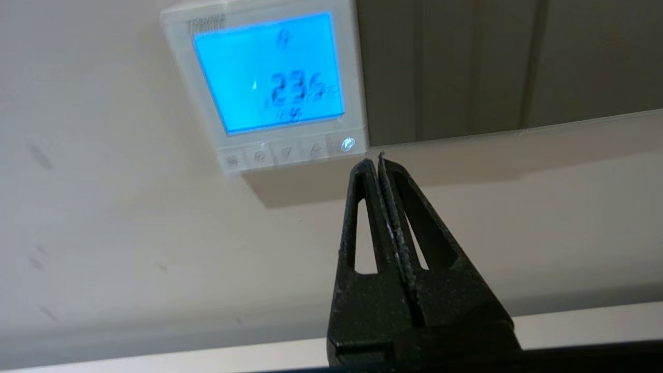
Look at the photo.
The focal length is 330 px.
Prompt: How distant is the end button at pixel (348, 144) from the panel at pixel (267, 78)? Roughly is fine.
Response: approx. 54 millimeters

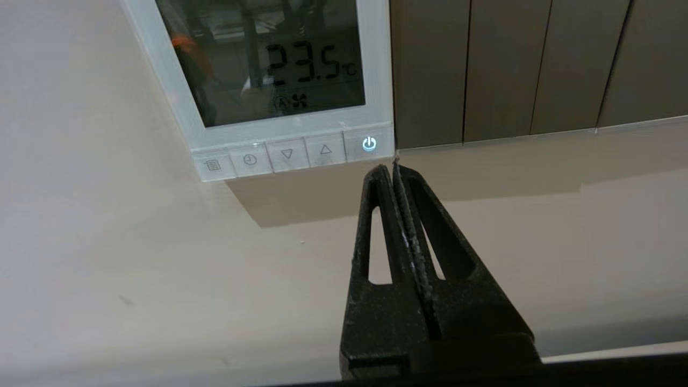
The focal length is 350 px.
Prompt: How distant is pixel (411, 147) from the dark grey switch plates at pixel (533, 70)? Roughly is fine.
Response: approx. 56 millimeters

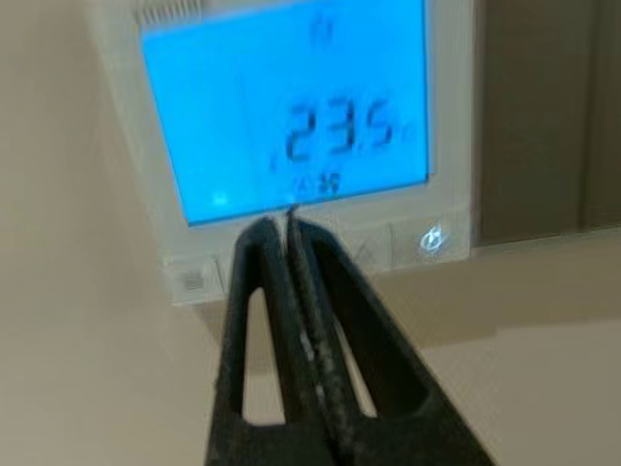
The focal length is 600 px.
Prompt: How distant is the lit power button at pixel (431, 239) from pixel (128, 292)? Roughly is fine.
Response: approx. 91 millimeters

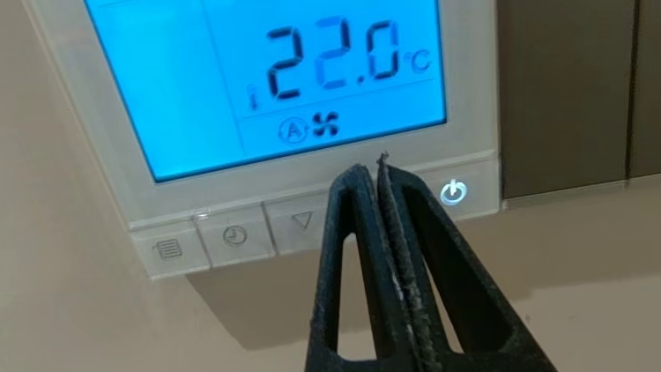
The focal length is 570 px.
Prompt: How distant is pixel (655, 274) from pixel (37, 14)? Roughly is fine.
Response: approx. 172 millimeters

